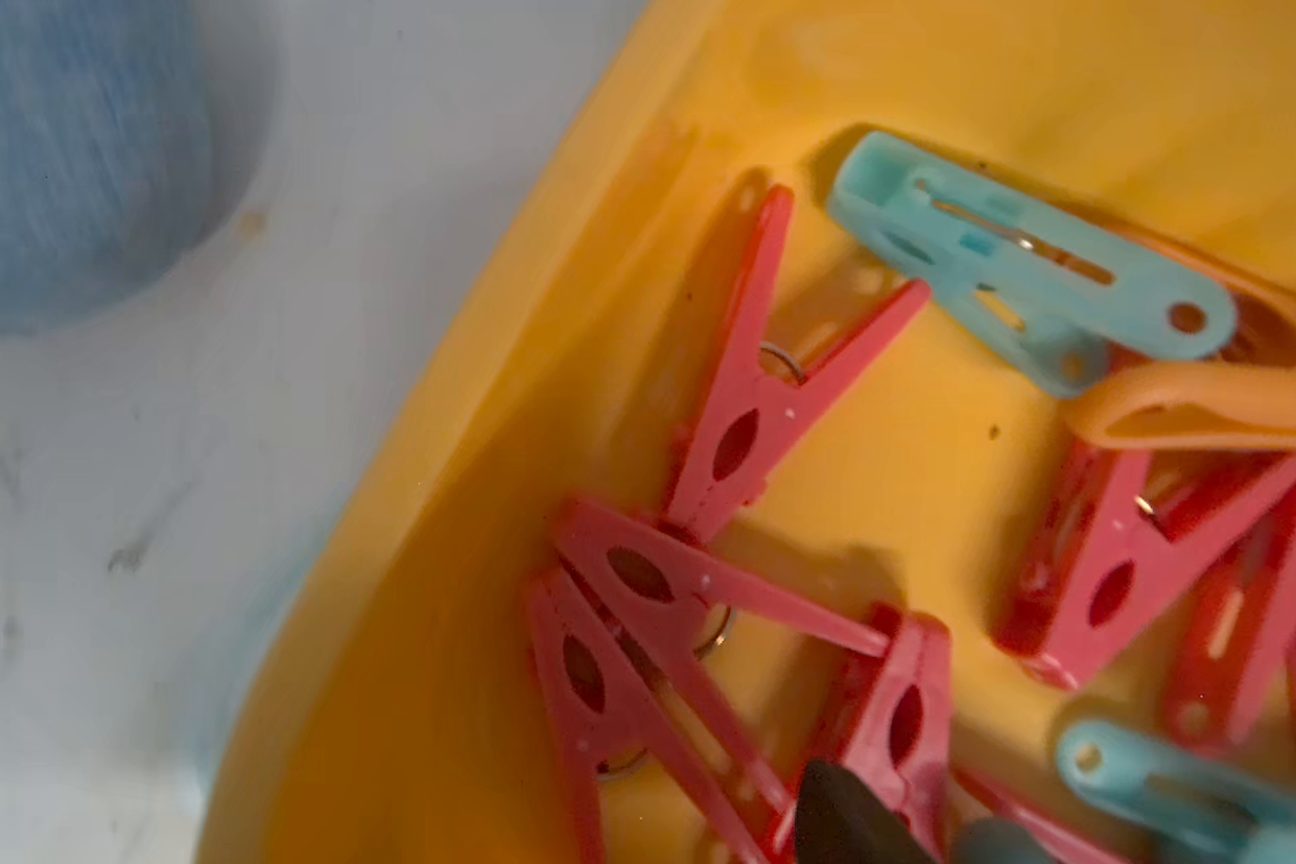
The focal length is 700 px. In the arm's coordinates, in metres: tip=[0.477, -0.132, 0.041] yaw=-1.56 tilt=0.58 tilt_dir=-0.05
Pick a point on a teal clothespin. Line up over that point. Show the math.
Teal clothespin: pixel (1041, 280)
Where the gripper would land: (566, 737)
Offset right in the image ≈ 0.077 m
Offset up in the image ≈ 0.067 m
Image right, in the arm's axes = (cos(yaw), sin(yaw)) = (cos(-1.56), sin(-1.56)) = (0.011, -1.000)
Image up, in the arm's axes = (-sin(yaw), cos(yaw)) = (1.000, 0.011)
Move = offset right × image right + offset up × image up = 0.077 × (0.011, -1.000) + 0.067 × (1.000, 0.011) = (0.068, -0.076) m
Goal = tip + move = (0.477, -0.132) + (0.068, -0.076) = (0.545, -0.208) m
Length of the move = √(0.068² + (-0.076)²) = 0.102 m
Already lined up (within 0.02 m)? 0.102 ≥ 0.02, so no
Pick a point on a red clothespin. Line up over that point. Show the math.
Red clothespin: pixel (1117, 555)
Where the gripper would land: (566, 737)
Offset right in the image ≈ 0.092 m
Offset up in the image ≈ 0.025 m
Image right, in the arm's axes = (cos(yaw), sin(yaw)) = (cos(-1.56), sin(-1.56)) = (0.011, -1.000)
Image up, in the arm's axes = (-sin(yaw), cos(yaw)) = (1.000, 0.011)
Move = offset right × image right + offset up × image up = 0.092 × (0.011, -1.000) + 0.025 × (1.000, 0.011) = (0.026, -0.092) m
Goal = tip + move = (0.477, -0.132) + (0.026, -0.092) = (0.503, -0.224) m
Length of the move = √(0.026² + (-0.092)²) = 0.096 m
Already lined up (within 0.02 m)? 0.096 ≥ 0.02, so no
